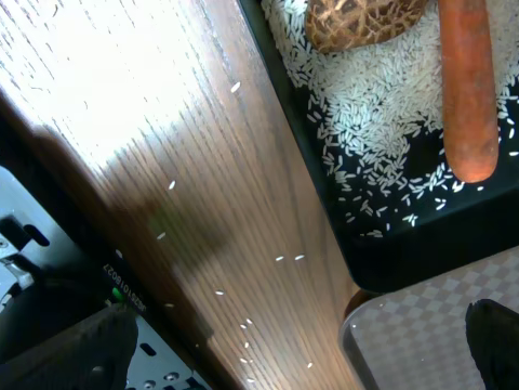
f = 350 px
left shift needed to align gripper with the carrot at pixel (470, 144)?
No.
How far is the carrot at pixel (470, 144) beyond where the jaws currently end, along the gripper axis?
11.5 cm.
